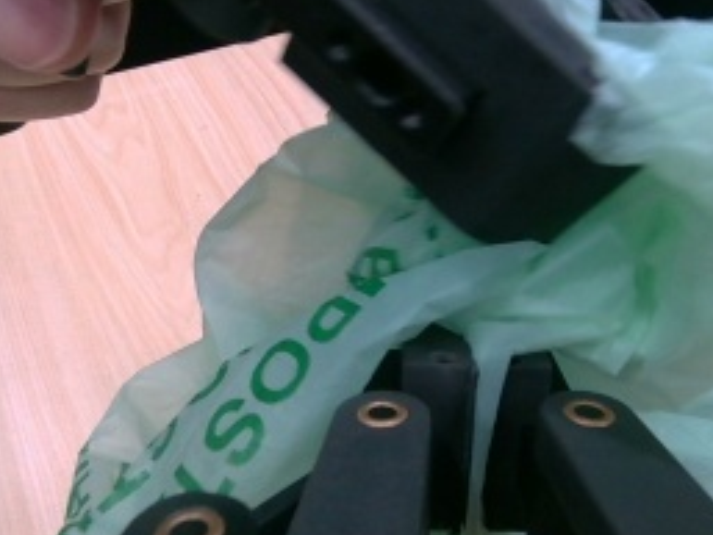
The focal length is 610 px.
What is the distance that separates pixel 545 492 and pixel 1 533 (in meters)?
0.286

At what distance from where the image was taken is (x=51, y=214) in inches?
15.45

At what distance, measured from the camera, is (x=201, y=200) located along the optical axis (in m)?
0.404

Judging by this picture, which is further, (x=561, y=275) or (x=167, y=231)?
(x=167, y=231)

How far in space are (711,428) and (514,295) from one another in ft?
0.154

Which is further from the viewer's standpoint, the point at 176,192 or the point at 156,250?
the point at 176,192

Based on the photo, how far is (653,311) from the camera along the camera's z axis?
87 millimetres

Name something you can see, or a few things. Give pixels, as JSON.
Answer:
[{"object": "bag", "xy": [700, 181]}]

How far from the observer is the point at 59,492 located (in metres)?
0.286

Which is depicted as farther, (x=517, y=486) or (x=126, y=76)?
(x=126, y=76)

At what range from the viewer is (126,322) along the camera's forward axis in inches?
13.59

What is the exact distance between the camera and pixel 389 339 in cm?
8.6

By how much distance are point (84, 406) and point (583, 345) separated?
0.290 meters

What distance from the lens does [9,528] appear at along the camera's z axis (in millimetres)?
277

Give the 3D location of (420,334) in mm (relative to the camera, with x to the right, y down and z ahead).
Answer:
(9, 10, 87)

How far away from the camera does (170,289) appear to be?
360 mm

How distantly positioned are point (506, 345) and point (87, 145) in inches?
16.44

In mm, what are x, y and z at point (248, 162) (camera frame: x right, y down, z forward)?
(-75, -74, 430)
